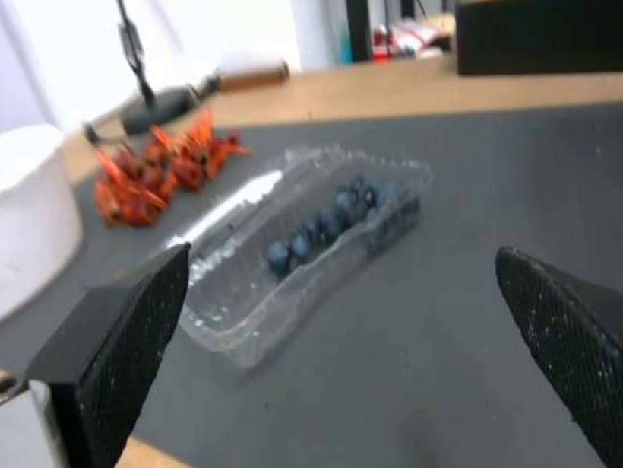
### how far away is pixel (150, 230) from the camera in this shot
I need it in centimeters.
I'd estimate 41.2 cm.

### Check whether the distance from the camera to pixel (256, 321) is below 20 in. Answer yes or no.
Yes

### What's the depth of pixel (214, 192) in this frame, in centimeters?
I'd estimate 44.5 cm.

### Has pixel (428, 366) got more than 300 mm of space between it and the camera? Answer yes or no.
No

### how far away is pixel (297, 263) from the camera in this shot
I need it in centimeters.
About 30.1 cm.

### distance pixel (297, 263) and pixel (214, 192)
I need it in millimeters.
Roughly 187 mm in a straight line.

